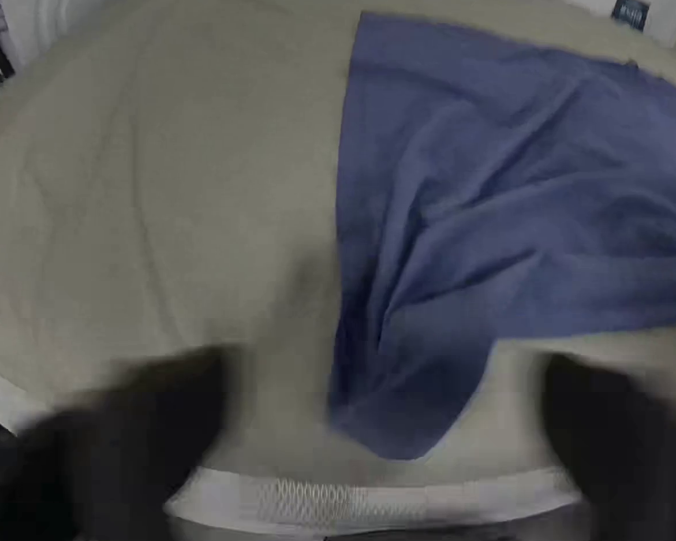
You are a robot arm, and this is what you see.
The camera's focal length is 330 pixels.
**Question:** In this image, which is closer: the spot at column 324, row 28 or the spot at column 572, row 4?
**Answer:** The spot at column 324, row 28, I think.

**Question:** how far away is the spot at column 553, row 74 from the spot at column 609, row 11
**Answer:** It's about 107.1 cm.

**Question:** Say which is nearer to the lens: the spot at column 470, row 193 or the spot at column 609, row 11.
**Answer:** the spot at column 470, row 193

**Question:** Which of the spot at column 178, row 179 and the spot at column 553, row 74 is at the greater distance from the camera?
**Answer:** The spot at column 553, row 74 is more distant.

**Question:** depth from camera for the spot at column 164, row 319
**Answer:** Estimated at 17.4 cm.

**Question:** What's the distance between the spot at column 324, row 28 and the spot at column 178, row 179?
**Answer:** Around 29.0 cm.

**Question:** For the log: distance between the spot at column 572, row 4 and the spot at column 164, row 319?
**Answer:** About 124.8 cm apart.

